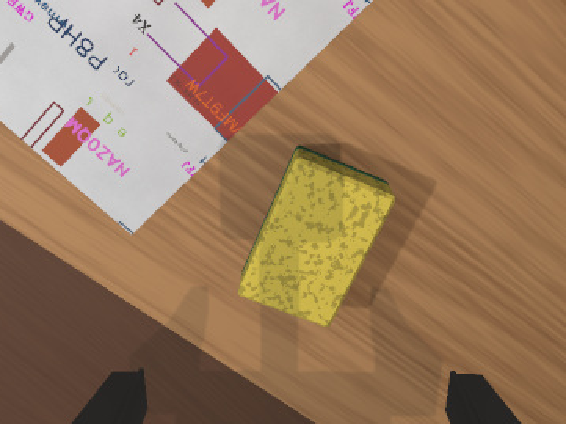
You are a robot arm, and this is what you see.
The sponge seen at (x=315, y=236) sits 0.293 m from the camera.
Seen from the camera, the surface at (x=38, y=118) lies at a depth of 0.302 m.
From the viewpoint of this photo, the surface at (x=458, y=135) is 0.300 m away.
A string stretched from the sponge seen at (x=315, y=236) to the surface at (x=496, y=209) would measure 0.109 m.
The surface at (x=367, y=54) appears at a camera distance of 0.285 m.
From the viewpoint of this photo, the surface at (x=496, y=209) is 0.315 m away.
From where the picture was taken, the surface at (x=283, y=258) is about 0.299 m away.
